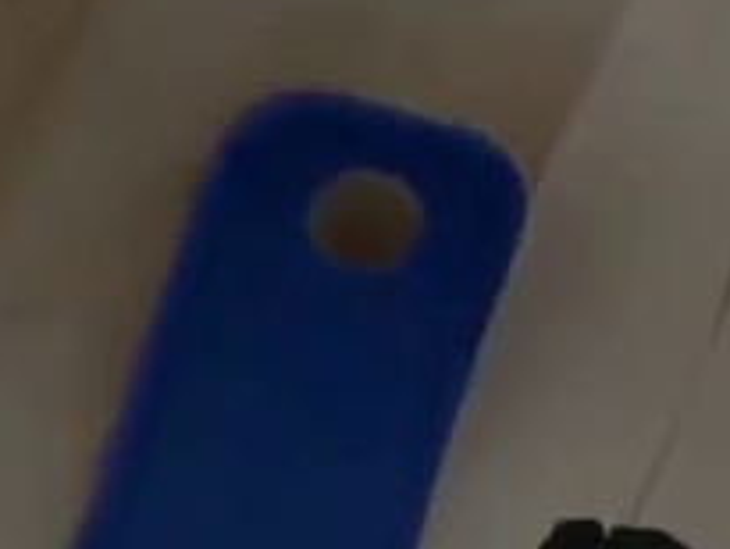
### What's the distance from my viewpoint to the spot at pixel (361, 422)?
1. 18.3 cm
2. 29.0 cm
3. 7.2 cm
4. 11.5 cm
4

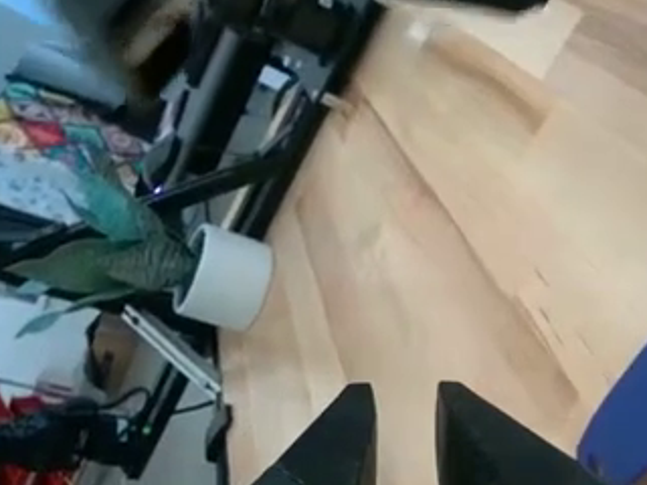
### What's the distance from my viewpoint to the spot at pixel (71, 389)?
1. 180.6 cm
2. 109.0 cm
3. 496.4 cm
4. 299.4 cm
3

